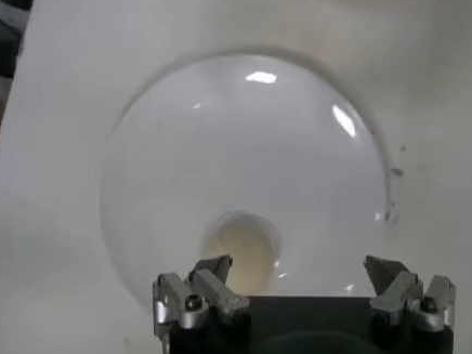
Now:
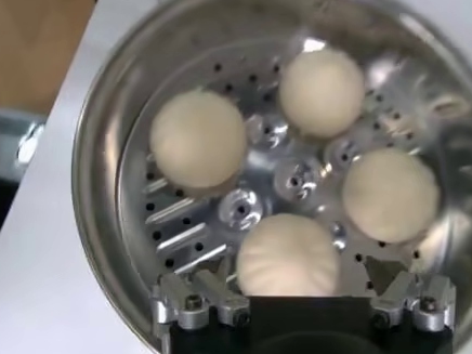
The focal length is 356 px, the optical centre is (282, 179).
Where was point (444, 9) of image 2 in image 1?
out of view
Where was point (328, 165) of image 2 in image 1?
out of view
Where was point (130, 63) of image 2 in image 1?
out of view
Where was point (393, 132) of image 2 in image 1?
out of view
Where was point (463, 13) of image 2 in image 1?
out of view
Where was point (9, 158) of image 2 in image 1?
out of view
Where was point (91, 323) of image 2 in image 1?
out of view
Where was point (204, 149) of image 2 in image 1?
out of view
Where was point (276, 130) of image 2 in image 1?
out of view
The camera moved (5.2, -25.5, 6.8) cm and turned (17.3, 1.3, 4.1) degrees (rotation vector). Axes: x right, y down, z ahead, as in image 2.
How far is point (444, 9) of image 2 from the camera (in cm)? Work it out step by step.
In image 1: out of view, so can't triangulate
Depth by eye ≈ 57.8 cm
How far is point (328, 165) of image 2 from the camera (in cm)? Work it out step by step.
In image 1: out of view, so can't triangulate
Depth by eye ≈ 30.7 cm
